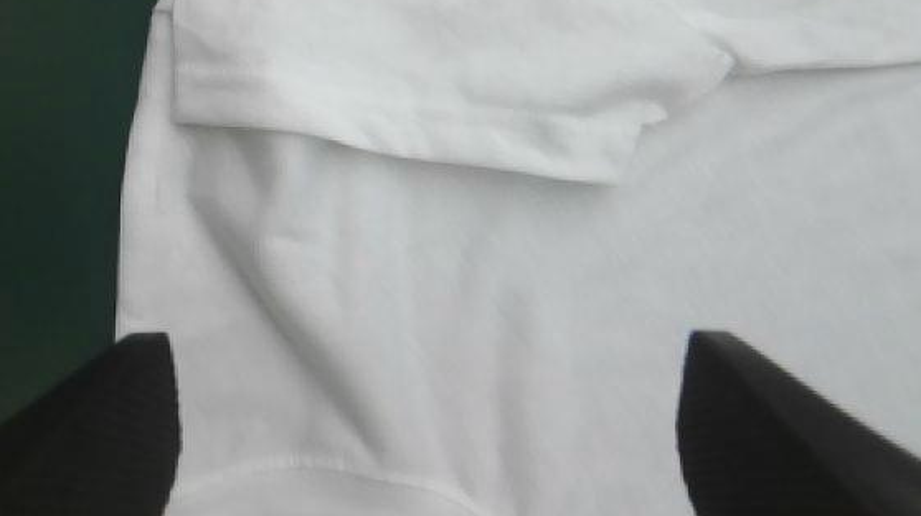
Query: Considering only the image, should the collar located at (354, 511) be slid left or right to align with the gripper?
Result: Right
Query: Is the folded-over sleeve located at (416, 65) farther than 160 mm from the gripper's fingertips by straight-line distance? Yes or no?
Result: Yes
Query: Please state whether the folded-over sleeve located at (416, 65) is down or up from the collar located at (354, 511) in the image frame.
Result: Up
